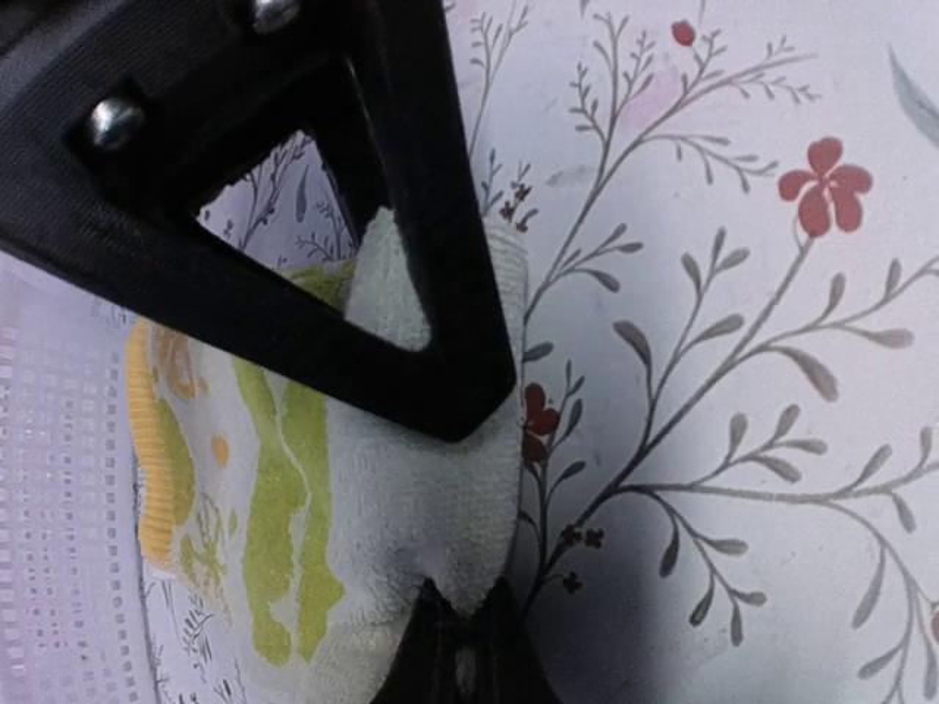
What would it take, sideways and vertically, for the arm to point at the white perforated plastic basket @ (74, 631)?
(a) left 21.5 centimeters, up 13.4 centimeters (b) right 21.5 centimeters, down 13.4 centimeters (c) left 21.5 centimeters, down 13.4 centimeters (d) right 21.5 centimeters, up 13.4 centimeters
(c) left 21.5 centimeters, down 13.4 centimeters

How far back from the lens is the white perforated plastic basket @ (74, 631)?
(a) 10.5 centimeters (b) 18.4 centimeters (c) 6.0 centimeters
(b) 18.4 centimeters

